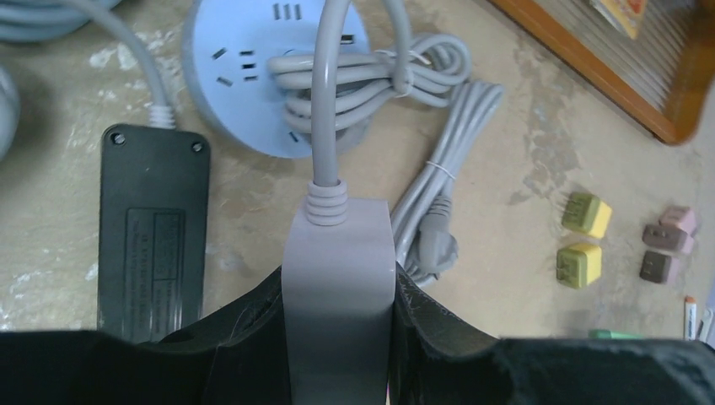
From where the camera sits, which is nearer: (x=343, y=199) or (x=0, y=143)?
(x=343, y=199)

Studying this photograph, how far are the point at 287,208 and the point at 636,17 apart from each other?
0.402 m

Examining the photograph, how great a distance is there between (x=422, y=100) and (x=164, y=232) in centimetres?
17.8

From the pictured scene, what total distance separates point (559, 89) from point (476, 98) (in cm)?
15.3

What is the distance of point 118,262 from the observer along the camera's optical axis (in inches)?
7.16

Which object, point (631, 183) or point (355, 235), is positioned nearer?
point (355, 235)

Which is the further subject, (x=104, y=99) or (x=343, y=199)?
(x=104, y=99)

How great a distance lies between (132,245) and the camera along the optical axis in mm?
184

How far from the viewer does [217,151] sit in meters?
0.225

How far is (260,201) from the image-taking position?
0.242 metres

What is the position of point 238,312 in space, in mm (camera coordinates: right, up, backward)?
(-31, -26, -88)

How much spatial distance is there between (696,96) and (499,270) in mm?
348

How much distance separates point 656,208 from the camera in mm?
504

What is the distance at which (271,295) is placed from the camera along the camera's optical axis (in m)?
0.101

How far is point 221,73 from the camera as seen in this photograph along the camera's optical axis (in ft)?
0.601

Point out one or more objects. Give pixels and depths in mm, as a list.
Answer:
- grey-white power strip [337,262]: 101 mm
- round pale socket hub [245,51]: 187 mm
- black strip [153,229]: 187 mm

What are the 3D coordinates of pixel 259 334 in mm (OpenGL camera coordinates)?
(-23, -29, -80)

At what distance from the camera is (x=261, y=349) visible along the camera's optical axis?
0.272ft
